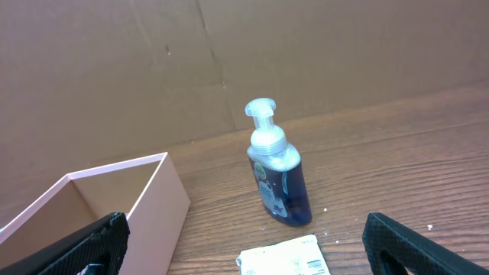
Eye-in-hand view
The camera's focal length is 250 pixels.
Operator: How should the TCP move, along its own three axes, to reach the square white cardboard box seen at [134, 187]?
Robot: 182 millimeters left, 179 millimeters down and 269 millimeters forward
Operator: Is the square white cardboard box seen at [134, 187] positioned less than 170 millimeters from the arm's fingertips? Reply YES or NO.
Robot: NO
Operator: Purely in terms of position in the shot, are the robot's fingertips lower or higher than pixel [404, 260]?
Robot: higher
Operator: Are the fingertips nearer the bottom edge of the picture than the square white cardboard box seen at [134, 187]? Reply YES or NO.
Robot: YES
